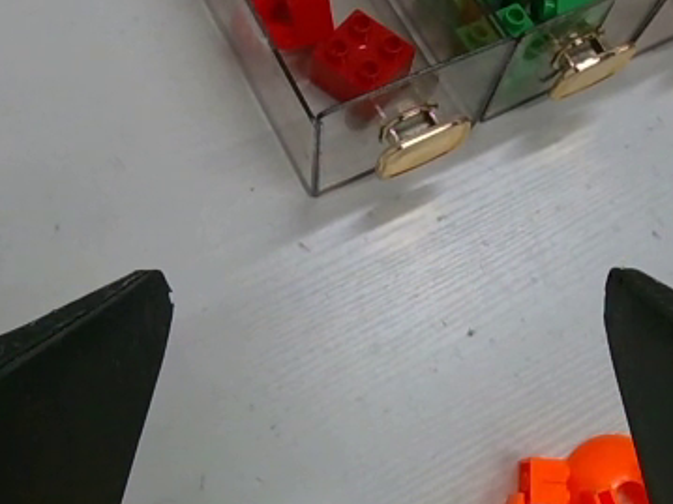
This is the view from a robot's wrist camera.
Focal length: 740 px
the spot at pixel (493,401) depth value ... 27.5 centimeters
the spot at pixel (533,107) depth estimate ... 31.9 centimeters
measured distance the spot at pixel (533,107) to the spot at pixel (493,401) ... 13.2 centimeters
